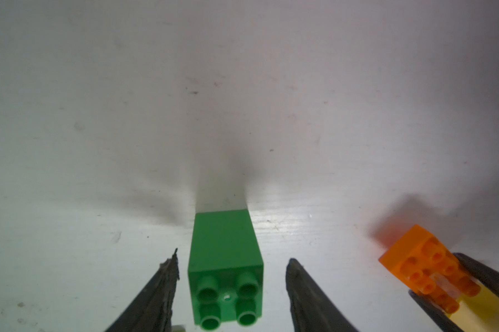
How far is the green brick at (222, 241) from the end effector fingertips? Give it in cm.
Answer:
1.7 cm
